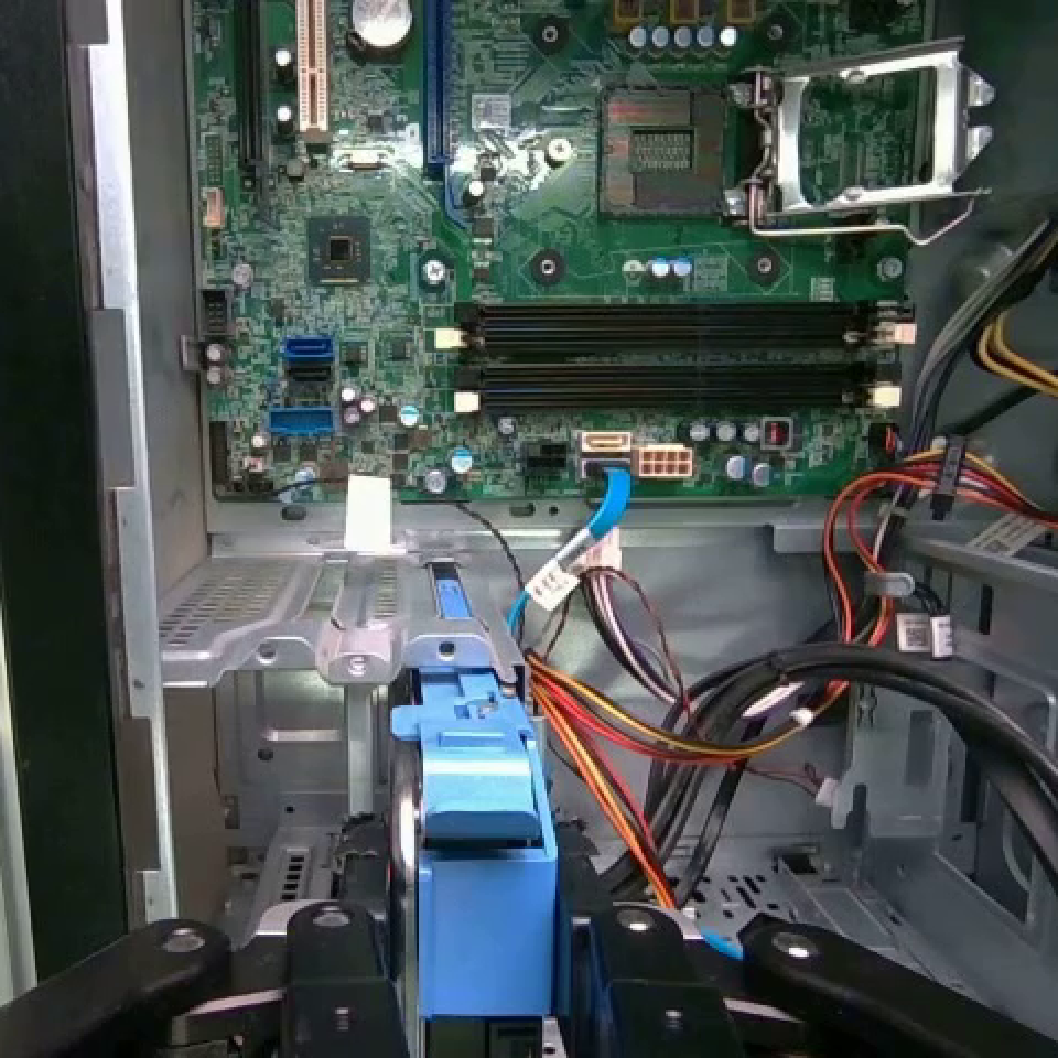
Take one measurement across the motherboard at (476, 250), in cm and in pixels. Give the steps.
Real size ≈ 24.1 cm
Edge pixels: (199, 250), (907, 250)
Size in pixels = 907 − 199 = 708 px
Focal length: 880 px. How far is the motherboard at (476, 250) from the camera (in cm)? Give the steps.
Depth = focal length × real size ÷ size in pixels = 880 × 24.1 ÷ 708 = 30.0 cm
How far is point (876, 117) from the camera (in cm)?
28.5
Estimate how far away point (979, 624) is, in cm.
26.2
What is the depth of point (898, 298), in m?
0.298
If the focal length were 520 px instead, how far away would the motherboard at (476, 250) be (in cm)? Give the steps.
Depth = focal length × real size ÷ size in pixels = 520 × 24.1 ÷ 708 = 17.7 cm
